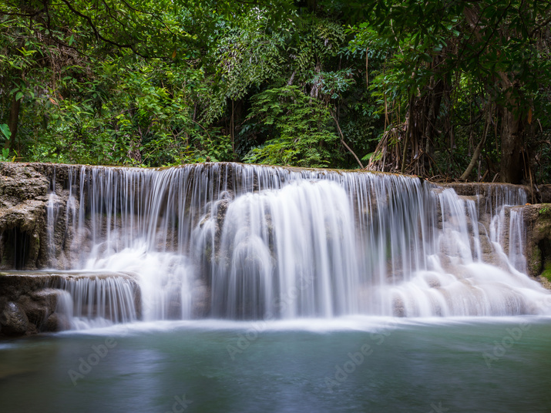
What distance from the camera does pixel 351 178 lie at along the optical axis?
10423 mm

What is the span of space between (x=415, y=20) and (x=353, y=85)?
15.0 m

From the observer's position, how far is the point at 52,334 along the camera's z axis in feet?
23.9

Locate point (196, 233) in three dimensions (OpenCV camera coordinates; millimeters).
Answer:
(-1334, 469, 9413)

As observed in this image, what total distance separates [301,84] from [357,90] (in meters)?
1.91

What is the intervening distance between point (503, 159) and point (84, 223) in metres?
9.28

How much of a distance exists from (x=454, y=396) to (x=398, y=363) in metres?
1.23

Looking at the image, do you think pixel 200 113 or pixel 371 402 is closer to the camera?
pixel 371 402

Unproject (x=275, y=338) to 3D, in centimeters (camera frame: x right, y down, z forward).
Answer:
(0, 172, 710)

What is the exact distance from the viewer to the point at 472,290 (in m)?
9.22

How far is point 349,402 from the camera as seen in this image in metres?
4.23

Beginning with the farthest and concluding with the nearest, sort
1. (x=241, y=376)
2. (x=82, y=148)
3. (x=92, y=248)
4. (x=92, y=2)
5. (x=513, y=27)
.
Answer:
(x=82, y=148), (x=92, y=248), (x=92, y=2), (x=241, y=376), (x=513, y=27)

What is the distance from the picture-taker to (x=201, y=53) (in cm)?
560

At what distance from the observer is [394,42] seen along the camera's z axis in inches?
163

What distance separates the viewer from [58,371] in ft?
17.0

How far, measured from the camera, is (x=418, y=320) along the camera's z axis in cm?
857

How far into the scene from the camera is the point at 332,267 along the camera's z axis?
965 cm

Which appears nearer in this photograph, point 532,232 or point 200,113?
point 532,232

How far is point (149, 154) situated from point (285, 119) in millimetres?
4441

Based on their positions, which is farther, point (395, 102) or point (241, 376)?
point (395, 102)

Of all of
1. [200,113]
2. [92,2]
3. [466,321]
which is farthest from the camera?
[200,113]

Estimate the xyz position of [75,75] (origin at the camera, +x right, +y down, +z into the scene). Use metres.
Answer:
(-5.19, -3.42, 14.64)

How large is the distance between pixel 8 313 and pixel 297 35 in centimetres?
505
